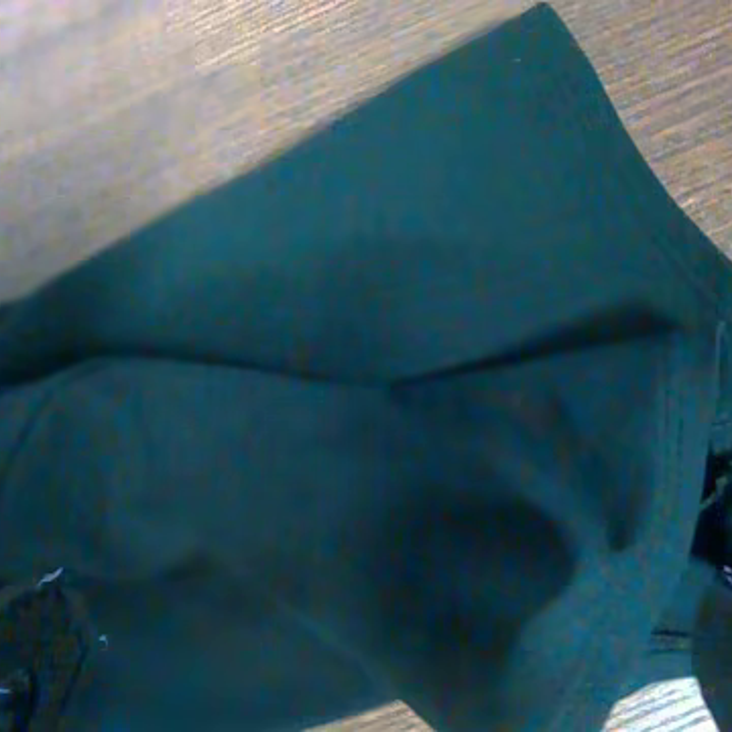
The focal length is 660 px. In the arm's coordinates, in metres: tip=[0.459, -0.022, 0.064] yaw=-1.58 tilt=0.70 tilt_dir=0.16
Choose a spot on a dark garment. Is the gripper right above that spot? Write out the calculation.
Dark garment: pixel (360, 423)
Where the gripper would land: (424, 580)
Offset right in the picture ≈ -0.017 m
Offset up in the picture ≈ 0.039 m
Picture right, in the arm's axes = (cos(yaw), sin(yaw)) = (cos(-1.58), sin(-1.58)) = (-0.009, -1.000)
Picture up, in the arm's axes = (-sin(yaw), cos(yaw)) = (1.000, -0.009)
Move = offset right × picture right + offset up × picture up = -0.017 × (-0.009, -1.000) + 0.039 × (1.000, -0.009) = (0.039, 0.017) m
New position = tip + move = (0.459, -0.022) + (0.039, 0.017) = (0.498, -0.005) m
Distance to move = √(0.039² + 0.017²) = 0.043 m
Lined up (within 0.02 m)? 0.043 ≥ 0.02, so no
